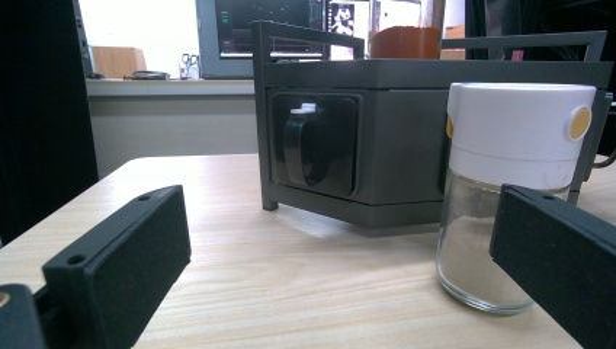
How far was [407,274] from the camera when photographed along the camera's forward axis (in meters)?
0.19

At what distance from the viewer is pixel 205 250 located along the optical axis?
212 millimetres

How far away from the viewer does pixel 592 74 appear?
0.770 ft

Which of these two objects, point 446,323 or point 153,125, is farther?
point 153,125

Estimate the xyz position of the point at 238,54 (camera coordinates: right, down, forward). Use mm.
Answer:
(-389, -688, 1806)

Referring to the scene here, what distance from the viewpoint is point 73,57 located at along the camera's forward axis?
3.686 ft

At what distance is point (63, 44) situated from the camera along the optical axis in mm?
1103

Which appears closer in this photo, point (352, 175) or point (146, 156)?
point (352, 175)

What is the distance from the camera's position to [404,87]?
20.0 centimetres

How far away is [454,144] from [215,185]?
0.26 m

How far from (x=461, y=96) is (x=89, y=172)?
139.2 cm

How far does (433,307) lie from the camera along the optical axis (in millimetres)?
160

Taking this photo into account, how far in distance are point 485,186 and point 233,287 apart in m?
0.14

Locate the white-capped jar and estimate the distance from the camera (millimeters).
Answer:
(471, 231), 156 millimeters

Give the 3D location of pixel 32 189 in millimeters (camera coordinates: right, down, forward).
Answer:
(-1018, 57, 1160)

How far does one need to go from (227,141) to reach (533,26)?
1.49 metres

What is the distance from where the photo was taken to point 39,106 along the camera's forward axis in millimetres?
1117

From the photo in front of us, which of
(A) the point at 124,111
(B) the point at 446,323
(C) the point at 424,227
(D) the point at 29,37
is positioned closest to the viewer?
(B) the point at 446,323
